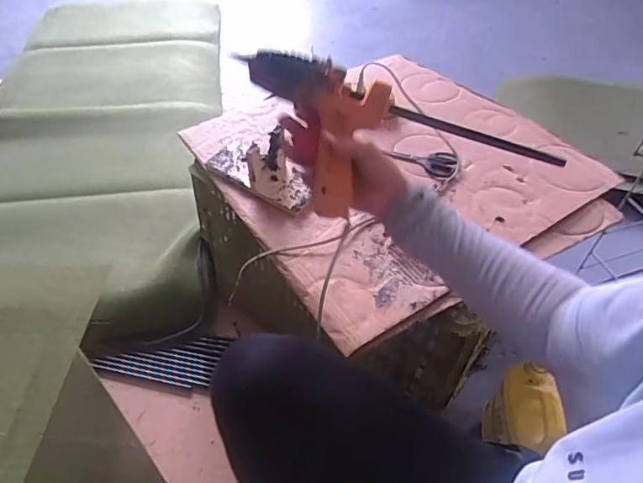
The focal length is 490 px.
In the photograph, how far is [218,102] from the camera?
149.8 centimetres

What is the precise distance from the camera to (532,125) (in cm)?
91.7

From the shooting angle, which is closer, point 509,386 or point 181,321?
point 509,386

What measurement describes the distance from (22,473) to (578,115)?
5.177 feet

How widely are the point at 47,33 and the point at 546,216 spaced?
177.2 centimetres

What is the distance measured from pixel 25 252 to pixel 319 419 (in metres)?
0.87

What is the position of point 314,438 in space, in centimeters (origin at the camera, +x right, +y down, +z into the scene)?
(-0.7, 19.3, 47.5)

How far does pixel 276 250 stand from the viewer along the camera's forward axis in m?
0.71

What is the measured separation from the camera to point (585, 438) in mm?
310

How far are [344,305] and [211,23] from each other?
5.249 feet

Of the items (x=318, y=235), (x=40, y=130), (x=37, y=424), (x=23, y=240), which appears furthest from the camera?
(x=40, y=130)

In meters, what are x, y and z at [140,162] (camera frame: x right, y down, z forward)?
(-0.475, -0.206, 1.245)

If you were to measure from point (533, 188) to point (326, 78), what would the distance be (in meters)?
0.43

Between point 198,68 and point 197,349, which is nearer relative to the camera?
point 197,349

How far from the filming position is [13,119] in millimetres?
1327

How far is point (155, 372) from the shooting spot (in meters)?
0.93

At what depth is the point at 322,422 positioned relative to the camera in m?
0.48

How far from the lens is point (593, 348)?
0.38m

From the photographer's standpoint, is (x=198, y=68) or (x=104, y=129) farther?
(x=198, y=68)

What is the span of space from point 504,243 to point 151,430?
0.69m

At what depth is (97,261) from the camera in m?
1.04

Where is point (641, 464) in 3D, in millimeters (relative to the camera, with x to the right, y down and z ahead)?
(163, 114, 262)

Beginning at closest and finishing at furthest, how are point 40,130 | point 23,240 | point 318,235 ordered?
1. point 318,235
2. point 23,240
3. point 40,130
